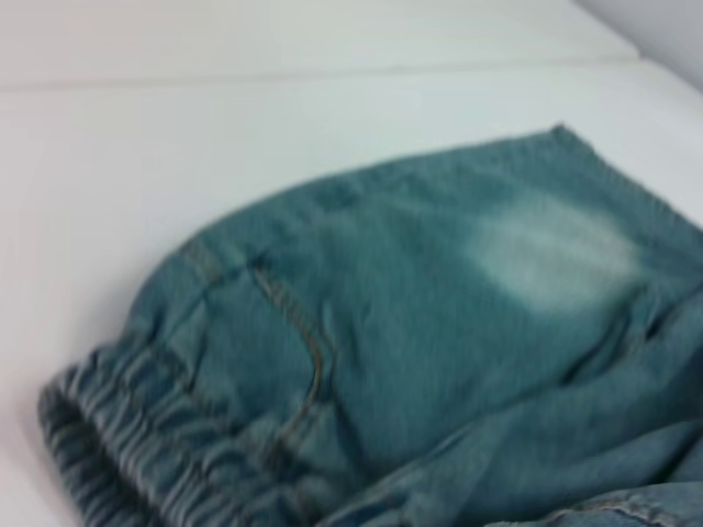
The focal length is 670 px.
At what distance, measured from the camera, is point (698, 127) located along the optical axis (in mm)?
753

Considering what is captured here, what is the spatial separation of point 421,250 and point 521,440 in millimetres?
127

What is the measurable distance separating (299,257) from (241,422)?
10.7cm

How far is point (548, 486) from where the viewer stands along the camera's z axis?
296 millimetres

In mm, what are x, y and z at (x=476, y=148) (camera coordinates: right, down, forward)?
(100, -90, 510)

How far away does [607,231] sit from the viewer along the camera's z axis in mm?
496

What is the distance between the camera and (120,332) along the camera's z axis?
0.287 metres

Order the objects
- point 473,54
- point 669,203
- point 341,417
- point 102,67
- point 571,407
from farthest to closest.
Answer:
point 473,54
point 669,203
point 102,67
point 571,407
point 341,417

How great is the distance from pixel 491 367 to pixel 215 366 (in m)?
0.142

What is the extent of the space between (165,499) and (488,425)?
0.147m

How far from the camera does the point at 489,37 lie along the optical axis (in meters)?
0.723

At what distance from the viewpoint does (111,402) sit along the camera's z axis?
243mm

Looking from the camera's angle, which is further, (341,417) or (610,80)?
(610,80)

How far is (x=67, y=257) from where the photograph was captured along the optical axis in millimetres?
302

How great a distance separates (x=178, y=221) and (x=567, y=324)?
224 mm

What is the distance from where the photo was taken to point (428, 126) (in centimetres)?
52.2

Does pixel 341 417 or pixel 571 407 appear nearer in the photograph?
pixel 341 417

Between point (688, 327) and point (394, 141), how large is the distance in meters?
0.227

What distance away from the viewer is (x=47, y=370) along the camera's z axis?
26.1 cm

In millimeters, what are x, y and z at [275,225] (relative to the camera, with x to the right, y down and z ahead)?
(-37, -22, 358)

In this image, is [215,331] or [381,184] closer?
[215,331]

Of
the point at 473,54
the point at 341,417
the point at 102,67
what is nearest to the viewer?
the point at 341,417

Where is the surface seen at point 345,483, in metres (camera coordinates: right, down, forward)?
(0.001, 0.084, 0.259)
